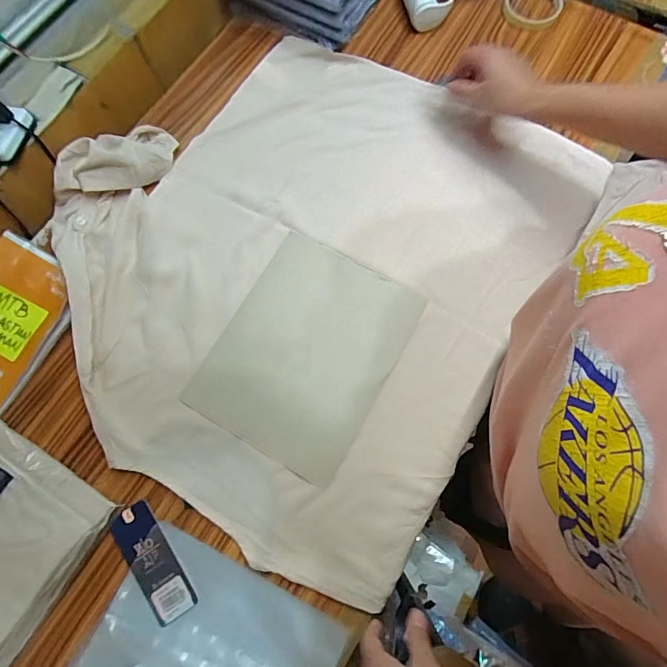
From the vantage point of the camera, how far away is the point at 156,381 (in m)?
0.481

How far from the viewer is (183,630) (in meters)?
0.407

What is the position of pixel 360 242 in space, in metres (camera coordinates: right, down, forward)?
(0.036, -0.119, 0.529)

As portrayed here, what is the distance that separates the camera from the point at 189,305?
50.5cm

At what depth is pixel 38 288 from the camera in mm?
511

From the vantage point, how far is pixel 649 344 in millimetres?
191

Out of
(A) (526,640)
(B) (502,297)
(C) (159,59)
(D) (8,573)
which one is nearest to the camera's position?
(D) (8,573)

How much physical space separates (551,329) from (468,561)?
44.87 inches

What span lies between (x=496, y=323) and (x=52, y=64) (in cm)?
64.7

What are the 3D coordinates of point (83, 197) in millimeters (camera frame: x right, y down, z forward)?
(-330, -179, 535)

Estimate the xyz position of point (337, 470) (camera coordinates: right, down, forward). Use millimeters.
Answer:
(4, 151, 449)

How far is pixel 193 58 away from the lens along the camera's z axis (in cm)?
62.9

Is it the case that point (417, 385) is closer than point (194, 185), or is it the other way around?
point (417, 385)

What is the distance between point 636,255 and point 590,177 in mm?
418

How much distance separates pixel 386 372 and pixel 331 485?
0.468 feet

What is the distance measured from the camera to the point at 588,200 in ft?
1.751

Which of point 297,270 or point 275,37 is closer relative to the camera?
point 297,270

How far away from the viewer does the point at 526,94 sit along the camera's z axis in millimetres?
466

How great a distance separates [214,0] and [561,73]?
535mm

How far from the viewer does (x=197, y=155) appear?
565mm

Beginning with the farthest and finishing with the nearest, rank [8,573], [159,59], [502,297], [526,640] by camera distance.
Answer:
[526,640] → [159,59] → [502,297] → [8,573]

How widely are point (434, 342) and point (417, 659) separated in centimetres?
30.5

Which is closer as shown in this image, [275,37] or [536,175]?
[536,175]
